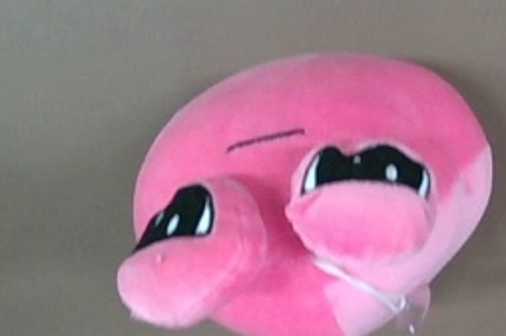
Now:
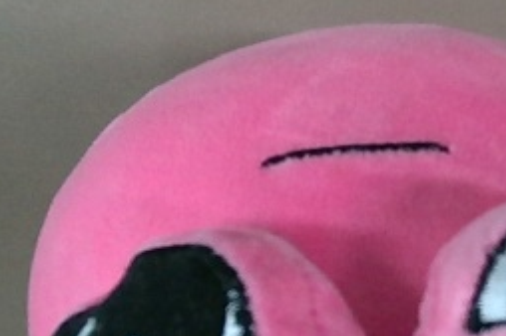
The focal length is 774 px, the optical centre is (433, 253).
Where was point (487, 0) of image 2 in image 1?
[355, 18]
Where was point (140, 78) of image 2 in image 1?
[168, 98]
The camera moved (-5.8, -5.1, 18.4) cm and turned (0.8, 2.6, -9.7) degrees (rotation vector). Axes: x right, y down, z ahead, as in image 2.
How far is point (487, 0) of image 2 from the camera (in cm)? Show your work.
Same point in image 1: (355, 18)
Lens distortion: small
With the camera's turn undone = (355, 18) rotated by (-0.8, -2.6, 9.7) degrees = (360, 16)
Parallax in x = 360 - 487 = -127 px
Pixels from centre = 360 - 433 = -73 px
Depth = (focal length * move right - pixels from centre * move ahead) / parallax = (774 * (-5.8) - (-73) * 18.4) / (-127) = (-4489.2 - (-1343.2)) / (-127) = -3146 / (-127) = 24.8 cm
